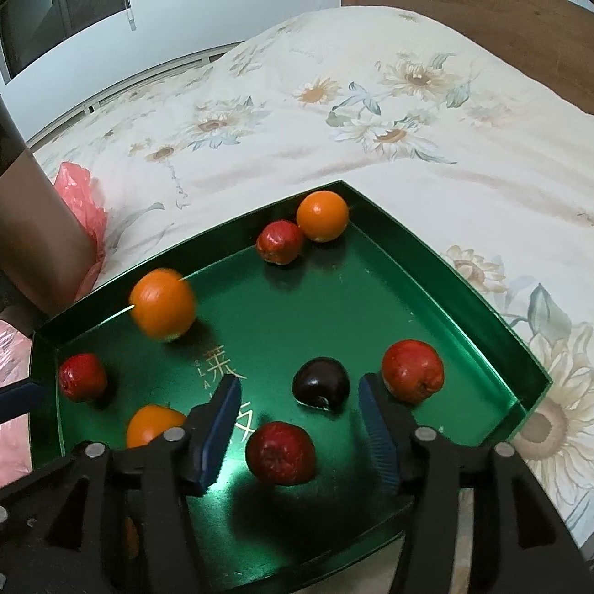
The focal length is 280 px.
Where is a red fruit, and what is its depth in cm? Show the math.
Position in the image: (278, 241)
Opposite edges: (263, 259), (297, 225)
Span in pixels = sqrt((297 - 263)^2 + (259 - 225)^2) = 48 px
Physical span ≈ 3.4 cm
Depth = focal length * physical span / span in pixels = 280 * 3.4 / 48 = 19.8 cm
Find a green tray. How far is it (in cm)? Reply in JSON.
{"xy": [444, 273], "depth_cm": 16.0}
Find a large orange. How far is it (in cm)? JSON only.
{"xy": [163, 303], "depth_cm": 15.2}
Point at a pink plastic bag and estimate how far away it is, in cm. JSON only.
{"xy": [78, 196], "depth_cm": 25.2}
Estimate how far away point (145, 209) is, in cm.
26.0
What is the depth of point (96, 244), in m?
0.247
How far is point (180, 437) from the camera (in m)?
0.073
